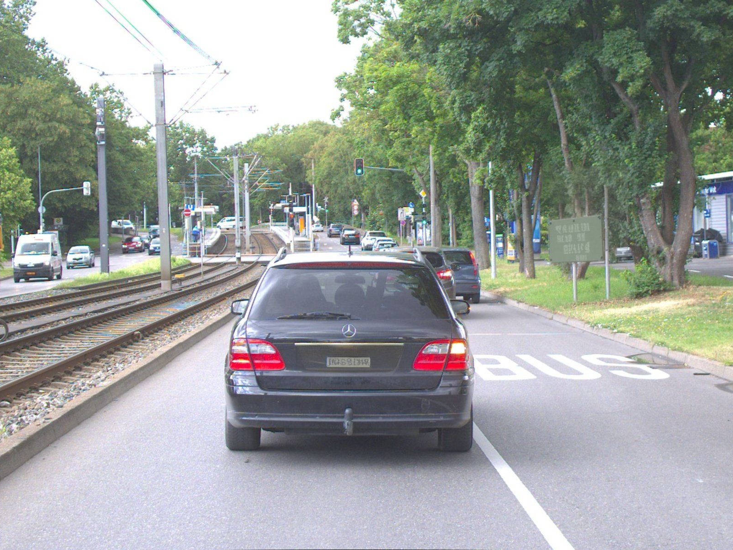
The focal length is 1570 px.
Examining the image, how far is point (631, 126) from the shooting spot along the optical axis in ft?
103

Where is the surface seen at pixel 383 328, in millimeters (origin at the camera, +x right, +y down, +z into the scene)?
(111, 345, 10264)

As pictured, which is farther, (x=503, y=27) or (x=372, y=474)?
(x=503, y=27)

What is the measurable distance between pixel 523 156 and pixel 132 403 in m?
31.7

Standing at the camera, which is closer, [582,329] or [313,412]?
[313,412]

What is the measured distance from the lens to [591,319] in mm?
29471

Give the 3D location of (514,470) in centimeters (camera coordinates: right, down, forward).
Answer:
(102, 133, 1081)

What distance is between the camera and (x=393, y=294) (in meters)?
10.4

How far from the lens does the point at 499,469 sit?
10827mm

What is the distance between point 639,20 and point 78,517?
26.4 meters

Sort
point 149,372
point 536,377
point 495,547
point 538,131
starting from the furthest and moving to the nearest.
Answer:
point 538,131, point 536,377, point 149,372, point 495,547

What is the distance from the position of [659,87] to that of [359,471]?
2561 centimetres

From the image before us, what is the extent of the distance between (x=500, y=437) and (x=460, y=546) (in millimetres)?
4592

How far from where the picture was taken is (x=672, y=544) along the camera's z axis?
8.19 metres

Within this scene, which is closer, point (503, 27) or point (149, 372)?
point (149, 372)

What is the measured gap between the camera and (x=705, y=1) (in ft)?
97.6

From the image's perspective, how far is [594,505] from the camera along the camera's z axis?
9406mm

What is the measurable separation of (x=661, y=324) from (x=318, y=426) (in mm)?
16198

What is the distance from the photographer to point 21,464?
10341mm

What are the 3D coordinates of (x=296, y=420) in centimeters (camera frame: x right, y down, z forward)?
(-46, 93, 1019)

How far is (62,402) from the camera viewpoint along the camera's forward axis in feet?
45.5

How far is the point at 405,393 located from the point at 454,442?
105cm

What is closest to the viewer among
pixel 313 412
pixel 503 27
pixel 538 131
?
pixel 313 412
